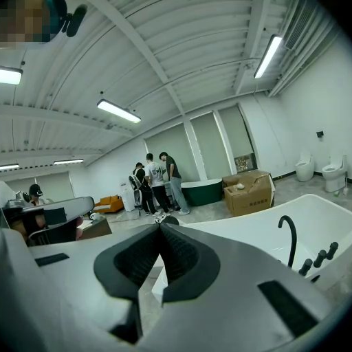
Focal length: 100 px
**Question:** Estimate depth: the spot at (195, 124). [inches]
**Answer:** 119.1 in

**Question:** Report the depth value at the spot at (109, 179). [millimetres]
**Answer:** 4098 mm

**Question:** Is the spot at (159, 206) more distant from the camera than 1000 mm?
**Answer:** Yes

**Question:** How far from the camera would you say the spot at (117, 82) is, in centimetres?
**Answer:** 117.7 cm

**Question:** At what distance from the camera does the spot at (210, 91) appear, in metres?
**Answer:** 2.208 m

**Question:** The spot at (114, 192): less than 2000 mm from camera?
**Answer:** No

